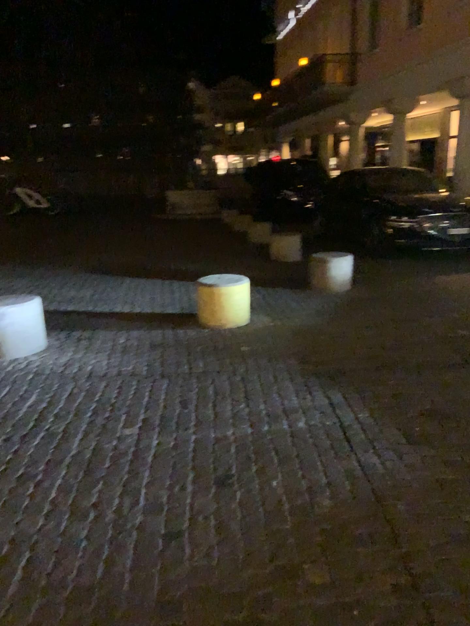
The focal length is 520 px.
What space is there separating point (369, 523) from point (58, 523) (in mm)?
1273

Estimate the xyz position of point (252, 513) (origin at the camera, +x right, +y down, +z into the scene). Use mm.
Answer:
(76, 873, 2186)

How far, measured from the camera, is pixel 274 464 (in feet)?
8.35

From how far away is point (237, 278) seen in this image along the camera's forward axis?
4980 millimetres

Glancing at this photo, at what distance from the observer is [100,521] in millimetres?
2152

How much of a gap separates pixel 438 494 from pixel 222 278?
3070 millimetres

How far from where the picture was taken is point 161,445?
9.02 feet

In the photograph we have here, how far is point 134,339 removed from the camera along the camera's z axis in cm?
452

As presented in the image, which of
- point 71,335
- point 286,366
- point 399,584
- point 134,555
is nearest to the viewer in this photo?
point 399,584

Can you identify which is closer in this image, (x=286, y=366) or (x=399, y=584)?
(x=399, y=584)

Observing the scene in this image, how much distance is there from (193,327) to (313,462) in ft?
8.06

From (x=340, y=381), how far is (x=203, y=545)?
1.82 metres

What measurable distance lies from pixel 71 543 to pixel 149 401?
1.32m

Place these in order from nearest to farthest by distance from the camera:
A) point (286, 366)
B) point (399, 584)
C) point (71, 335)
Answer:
point (399, 584) → point (286, 366) → point (71, 335)

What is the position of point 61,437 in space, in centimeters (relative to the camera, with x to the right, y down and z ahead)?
(-94, 72, 284)

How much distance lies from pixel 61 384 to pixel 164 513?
67.0 inches

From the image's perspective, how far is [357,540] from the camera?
2020 millimetres

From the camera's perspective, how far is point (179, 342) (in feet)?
14.6

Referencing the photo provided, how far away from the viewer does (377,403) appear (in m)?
3.20

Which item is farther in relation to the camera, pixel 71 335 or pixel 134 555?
pixel 71 335

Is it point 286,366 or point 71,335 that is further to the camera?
point 71,335

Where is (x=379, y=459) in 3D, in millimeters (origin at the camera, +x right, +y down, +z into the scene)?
(715, 756, 2557)

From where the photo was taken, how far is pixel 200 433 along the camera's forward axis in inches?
114
